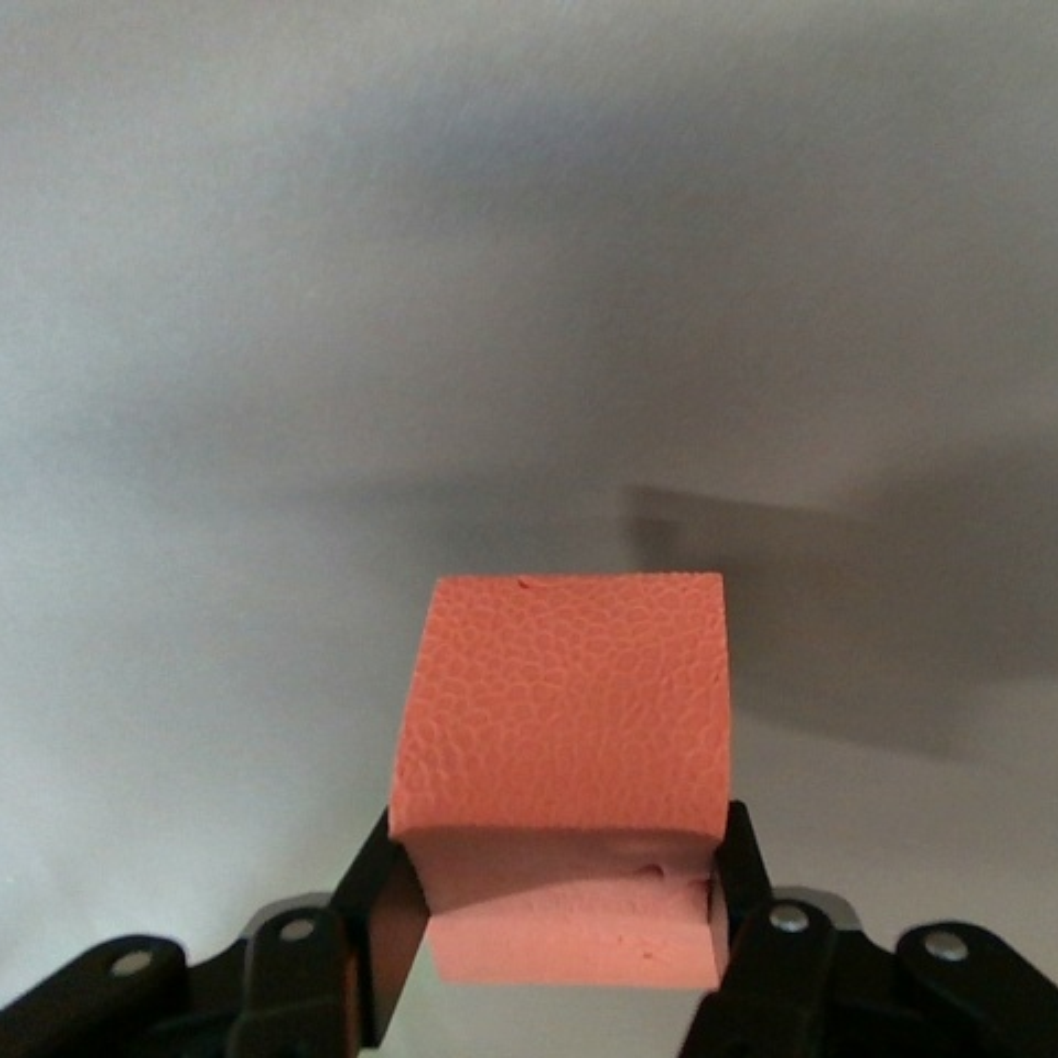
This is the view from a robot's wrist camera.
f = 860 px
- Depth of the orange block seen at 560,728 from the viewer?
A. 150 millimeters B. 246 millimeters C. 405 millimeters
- A.
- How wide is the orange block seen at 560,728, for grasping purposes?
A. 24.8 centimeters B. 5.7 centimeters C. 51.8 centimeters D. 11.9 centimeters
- B.
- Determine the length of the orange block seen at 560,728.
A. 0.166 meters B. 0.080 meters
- B.
